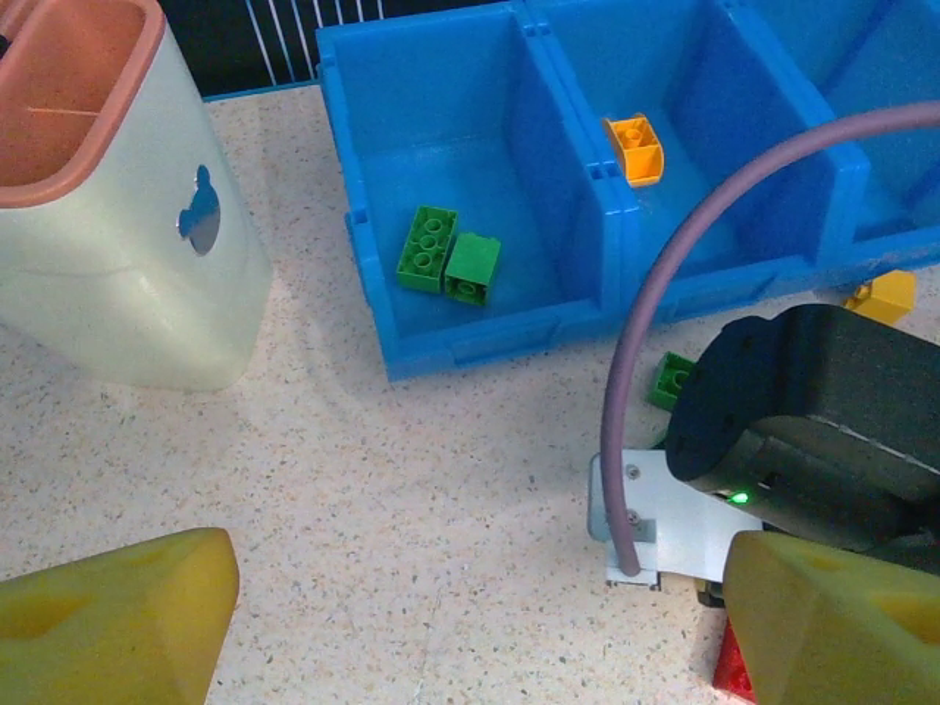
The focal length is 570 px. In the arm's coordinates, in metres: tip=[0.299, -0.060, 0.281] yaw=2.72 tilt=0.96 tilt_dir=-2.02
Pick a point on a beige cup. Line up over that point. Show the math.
Beige cup: pixel (103, 248)
Going straight down, the gripper lands at: (458, 629)
Error right in the image ≈ -0.159 m
Error up in the image ≈ 0.140 m
Image right, in the arm's axes = (cos(yaw), sin(yaw)) = (cos(2.72), sin(2.72)) = (-0.912, 0.409)
Image up, in the arm's axes = (-sin(yaw), cos(yaw)) = (-0.409, -0.912)
Move = error right · image right + error up · image up = -0.159 · (-0.912, 0.409) + 0.140 · (-0.409, -0.912) = (0.088, -0.193) m
Goal = tip + move = (0.299, -0.060) + (0.088, -0.193) = (0.387, -0.253) m
Length of the move = √(0.088² + (-0.193)²) = 0.212 m
Lined up to begin with (within 0.02 m)? 0.212 ≥ 0.02, so no
